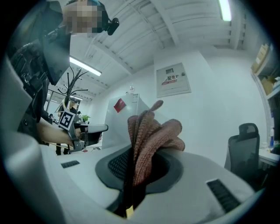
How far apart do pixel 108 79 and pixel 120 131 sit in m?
2.488

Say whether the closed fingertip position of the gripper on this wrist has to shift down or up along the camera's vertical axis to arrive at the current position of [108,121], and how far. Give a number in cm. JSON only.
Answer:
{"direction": "down", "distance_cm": 9.0}

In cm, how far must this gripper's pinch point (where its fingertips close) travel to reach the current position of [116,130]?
71.4

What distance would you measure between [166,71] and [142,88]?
0.634 metres

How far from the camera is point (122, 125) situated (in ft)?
2.364

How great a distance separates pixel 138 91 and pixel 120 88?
0.893 meters

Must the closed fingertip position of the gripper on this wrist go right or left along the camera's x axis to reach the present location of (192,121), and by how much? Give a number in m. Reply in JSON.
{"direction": "right", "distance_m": 0.565}

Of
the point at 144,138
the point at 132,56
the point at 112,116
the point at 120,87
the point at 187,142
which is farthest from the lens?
the point at 120,87

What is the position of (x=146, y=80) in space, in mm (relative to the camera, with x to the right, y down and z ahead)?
(132, -723, 1448)

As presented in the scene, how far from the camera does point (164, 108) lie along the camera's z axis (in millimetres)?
831

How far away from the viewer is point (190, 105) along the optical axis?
652 mm

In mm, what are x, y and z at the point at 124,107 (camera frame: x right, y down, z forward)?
(-194, -41, 775)

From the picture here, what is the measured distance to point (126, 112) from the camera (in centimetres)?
74.4

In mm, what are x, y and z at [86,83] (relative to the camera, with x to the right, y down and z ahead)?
(-2647, -1322, 2544)

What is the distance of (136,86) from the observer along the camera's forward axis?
158.7cm

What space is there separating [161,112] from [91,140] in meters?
0.797

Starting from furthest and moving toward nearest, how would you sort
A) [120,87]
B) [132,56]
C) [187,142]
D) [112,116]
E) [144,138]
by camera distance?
[120,87], [132,56], [112,116], [187,142], [144,138]

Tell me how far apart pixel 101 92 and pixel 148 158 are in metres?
4.093

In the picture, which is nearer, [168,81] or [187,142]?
[187,142]

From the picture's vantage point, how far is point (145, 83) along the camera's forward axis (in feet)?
4.699

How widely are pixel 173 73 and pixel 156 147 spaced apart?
1.103 metres

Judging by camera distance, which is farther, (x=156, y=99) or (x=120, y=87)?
(x=120, y=87)

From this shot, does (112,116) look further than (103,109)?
No

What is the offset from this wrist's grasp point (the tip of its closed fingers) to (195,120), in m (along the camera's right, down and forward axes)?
(0.592, 0.056, 0.476)

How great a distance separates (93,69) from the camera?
1.411 m

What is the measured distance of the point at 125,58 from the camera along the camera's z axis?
1.547 m

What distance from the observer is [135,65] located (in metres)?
1.760
